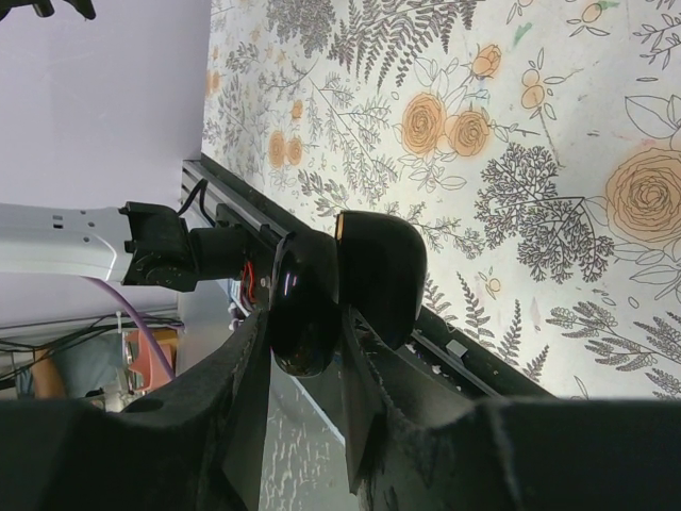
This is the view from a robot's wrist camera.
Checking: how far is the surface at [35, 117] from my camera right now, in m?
The surface at [35, 117] sits about 0.639m away.
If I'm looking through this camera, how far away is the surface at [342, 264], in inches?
I'd estimate 5.4in.
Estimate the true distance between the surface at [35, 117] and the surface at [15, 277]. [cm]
roughly 25.9cm
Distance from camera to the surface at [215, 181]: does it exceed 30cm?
Yes.
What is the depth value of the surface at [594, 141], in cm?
22.0cm, roughly.
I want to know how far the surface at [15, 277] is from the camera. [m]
It's about 0.704m away.
